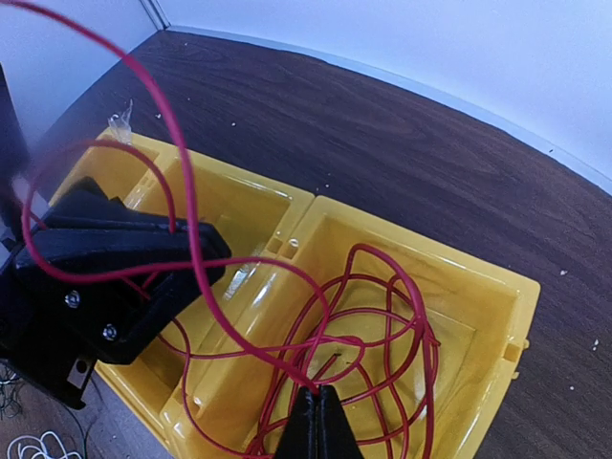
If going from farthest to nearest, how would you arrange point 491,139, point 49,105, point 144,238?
point 49,105 → point 491,139 → point 144,238

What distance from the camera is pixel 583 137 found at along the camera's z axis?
0.21 meters

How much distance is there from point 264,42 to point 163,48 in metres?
0.25

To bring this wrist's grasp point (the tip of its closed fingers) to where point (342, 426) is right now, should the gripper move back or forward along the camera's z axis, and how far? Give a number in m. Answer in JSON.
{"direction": "back", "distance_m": 0.025}

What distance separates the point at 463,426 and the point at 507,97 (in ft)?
0.94

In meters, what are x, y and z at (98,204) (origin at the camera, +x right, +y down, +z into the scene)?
(-0.079, -0.009, 0.103)

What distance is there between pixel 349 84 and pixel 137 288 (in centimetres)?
30.2

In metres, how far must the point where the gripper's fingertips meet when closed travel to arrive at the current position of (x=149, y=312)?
0.06

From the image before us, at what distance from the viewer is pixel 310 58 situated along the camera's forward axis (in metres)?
0.37

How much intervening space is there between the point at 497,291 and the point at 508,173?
15.2cm

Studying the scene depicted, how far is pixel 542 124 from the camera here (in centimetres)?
24.5

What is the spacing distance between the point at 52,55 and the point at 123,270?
757mm

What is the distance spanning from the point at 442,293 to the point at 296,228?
0.08 metres

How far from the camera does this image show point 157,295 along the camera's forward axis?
100 mm

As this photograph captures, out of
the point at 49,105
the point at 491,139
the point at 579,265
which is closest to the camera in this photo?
the point at 579,265

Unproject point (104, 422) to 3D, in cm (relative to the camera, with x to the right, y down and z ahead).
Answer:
(-17.7, 16.8, 20.5)

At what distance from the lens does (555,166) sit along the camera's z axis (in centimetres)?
22.5

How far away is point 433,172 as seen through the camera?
250mm

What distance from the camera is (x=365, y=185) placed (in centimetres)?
26.0

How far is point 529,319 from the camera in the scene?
11.4 cm

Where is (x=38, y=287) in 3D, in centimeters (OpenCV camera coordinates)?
(-9.6, 2.1, 8.5)

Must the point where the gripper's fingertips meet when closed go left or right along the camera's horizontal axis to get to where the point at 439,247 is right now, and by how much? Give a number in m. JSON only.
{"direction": "right", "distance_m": 0.057}

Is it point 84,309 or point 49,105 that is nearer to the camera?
point 84,309

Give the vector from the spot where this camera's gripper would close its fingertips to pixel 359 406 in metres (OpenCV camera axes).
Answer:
(0.028, 0.057, 0.087)

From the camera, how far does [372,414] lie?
175 mm

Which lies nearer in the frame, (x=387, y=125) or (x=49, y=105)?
(x=387, y=125)

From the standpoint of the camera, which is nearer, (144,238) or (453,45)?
(144,238)
